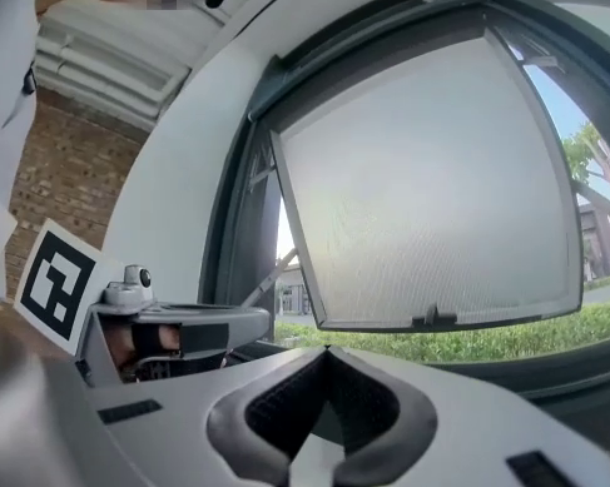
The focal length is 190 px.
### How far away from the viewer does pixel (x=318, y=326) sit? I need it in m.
Approximately 0.636 metres.

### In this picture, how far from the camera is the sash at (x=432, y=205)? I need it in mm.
Approximately 406 millimetres.

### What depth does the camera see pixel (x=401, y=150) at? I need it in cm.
It's roughly 43.9 centimetres from the lens.

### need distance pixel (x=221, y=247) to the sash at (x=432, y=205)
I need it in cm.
They're about 55.2 centimetres apart.

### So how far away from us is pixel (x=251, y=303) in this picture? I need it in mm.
Looks like 490 millimetres.

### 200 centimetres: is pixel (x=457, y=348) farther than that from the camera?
No

